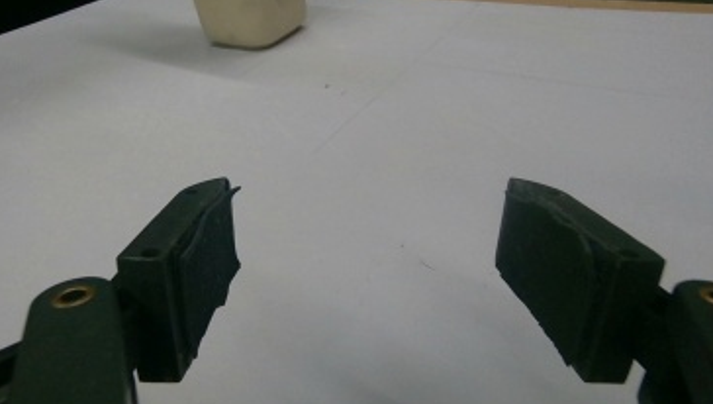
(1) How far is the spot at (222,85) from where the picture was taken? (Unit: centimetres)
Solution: ~31.9cm
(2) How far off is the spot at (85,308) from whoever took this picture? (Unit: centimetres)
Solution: ~6.1cm
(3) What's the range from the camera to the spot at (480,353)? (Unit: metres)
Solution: ~0.144m
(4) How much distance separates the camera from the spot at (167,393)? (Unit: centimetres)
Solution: ~13.9cm
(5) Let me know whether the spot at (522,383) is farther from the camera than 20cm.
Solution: nope
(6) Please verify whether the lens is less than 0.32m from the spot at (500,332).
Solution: yep
